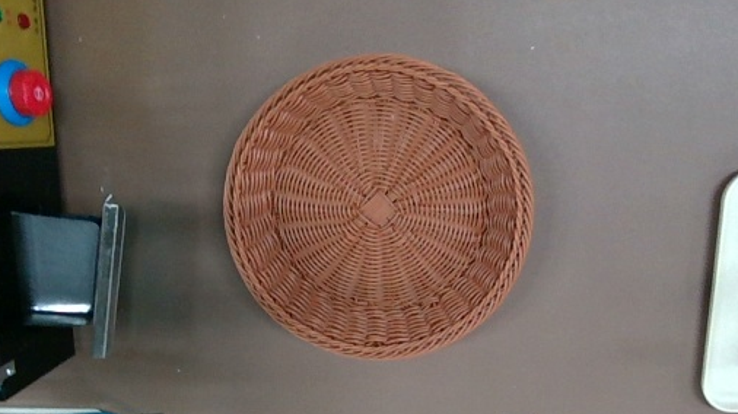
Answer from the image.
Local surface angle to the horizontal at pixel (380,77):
57 deg
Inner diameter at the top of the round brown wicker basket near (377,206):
10.7 inches
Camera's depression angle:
79 deg
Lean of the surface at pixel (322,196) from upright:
88 deg
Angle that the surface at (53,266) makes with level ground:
2 deg
